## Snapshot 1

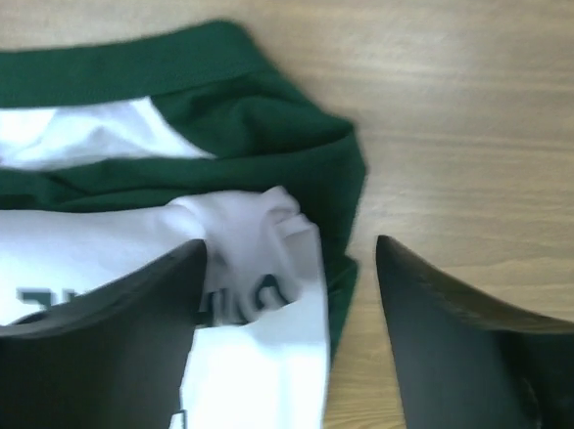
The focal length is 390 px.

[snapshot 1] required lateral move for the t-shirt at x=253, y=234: Left.
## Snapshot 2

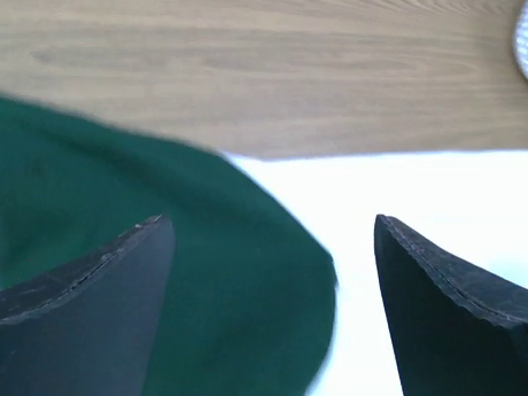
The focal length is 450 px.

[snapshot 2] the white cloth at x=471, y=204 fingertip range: 301mm.
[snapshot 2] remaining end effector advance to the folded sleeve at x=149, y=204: 83mm.
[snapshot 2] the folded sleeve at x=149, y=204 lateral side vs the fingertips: Left.
